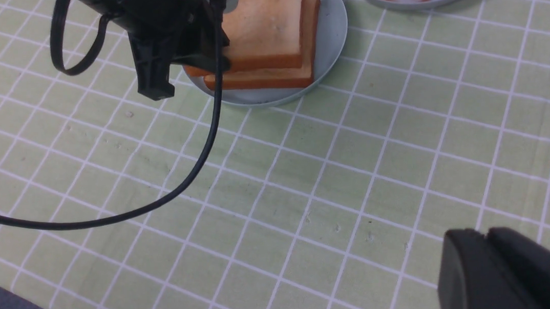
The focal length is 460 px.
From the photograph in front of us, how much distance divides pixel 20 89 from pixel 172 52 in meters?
0.283

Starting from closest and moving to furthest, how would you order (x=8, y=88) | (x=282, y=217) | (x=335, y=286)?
(x=335, y=286)
(x=282, y=217)
(x=8, y=88)

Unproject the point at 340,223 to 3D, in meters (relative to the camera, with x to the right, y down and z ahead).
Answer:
(0.059, 0.062, 0.414)

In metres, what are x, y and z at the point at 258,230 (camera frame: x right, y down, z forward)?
(-0.015, 0.070, 0.427)

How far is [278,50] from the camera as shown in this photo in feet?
1.502

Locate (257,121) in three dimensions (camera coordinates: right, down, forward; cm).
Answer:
(-1.8, -3.4, 47.7)

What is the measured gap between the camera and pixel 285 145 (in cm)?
45.9

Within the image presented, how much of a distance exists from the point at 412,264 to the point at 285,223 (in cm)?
11.6

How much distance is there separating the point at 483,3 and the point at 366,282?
31.7 cm

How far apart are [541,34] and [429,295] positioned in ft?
0.932

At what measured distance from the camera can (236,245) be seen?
42.5 centimetres

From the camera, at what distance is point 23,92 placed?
1.823ft

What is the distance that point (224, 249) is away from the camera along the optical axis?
0.426 meters

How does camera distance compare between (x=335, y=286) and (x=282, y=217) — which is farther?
(x=282, y=217)

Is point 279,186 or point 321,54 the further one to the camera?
point 321,54

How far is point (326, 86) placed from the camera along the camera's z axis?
47.8 centimetres

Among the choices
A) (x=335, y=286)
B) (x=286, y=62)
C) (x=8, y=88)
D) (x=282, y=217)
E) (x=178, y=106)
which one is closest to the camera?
(x=335, y=286)

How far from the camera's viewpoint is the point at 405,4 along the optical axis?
1.571 feet

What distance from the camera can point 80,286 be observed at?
439 mm

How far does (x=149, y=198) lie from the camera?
1.520 feet

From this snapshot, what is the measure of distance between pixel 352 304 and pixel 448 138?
176mm

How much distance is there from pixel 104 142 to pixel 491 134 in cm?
38.9
